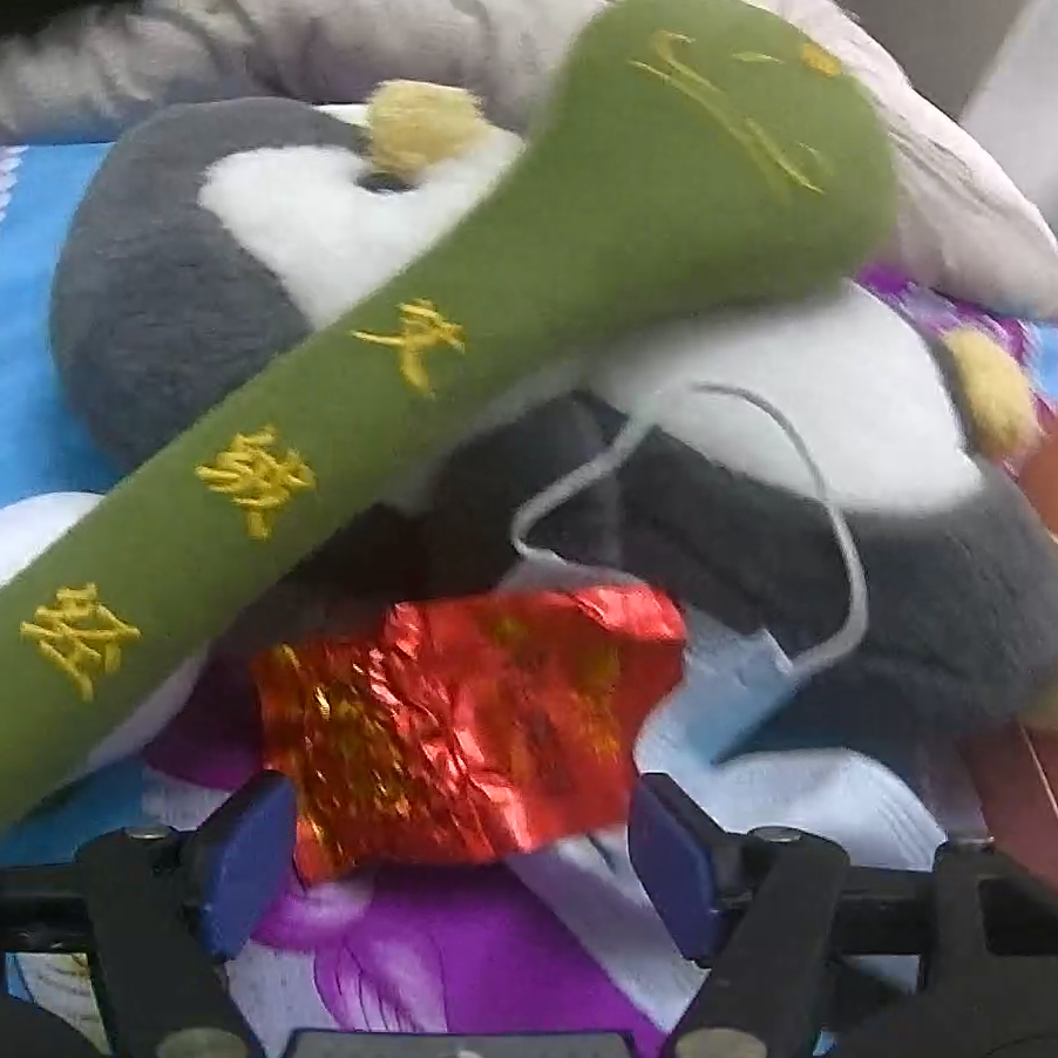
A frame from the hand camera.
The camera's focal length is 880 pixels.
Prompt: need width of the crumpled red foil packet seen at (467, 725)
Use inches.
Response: About 2.2 in.

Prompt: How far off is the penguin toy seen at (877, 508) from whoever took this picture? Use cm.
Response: About 18.5 cm.

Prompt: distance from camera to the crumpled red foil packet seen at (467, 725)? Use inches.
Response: About 7.0 in.

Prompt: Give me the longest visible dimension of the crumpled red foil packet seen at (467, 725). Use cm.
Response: About 9.0 cm.

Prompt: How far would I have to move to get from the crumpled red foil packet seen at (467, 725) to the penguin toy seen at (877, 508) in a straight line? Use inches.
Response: About 4.1 in.

